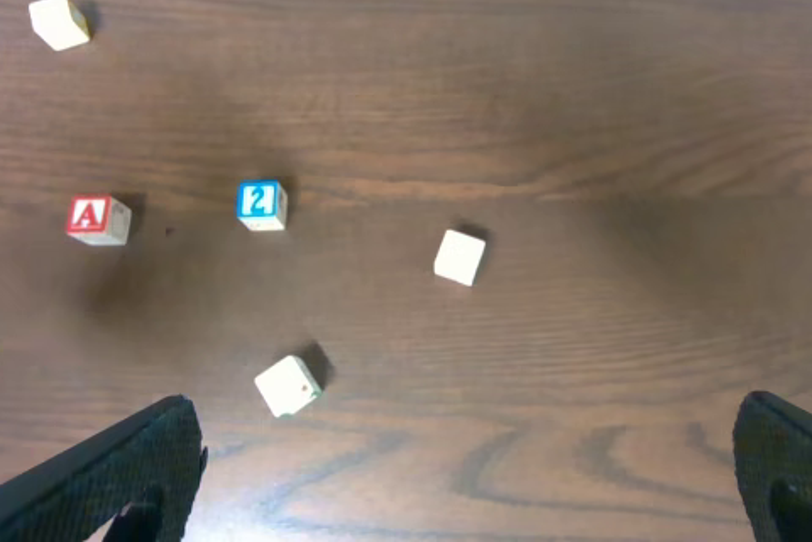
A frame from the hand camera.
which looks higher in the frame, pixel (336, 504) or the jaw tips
The jaw tips are higher in the frame.

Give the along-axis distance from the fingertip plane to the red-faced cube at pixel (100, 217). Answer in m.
The red-faced cube at pixel (100, 217): 0.31m.

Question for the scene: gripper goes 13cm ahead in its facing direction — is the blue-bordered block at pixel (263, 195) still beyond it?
yes

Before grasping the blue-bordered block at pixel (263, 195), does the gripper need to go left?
yes

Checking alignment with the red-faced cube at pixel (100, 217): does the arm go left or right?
My answer: left.

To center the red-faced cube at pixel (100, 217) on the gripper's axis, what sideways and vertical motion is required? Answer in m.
The sideways and vertical offset from the gripper's axis to the red-faced cube at pixel (100, 217) is 0.27m to the left and 0.09m down.

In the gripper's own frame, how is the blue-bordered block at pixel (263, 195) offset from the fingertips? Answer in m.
Shift 0.15m to the left, 0.08m down and 0.32m forward.

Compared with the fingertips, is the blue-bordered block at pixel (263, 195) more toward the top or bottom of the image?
The blue-bordered block at pixel (263, 195) is nearer the top of the image than the fingertips.

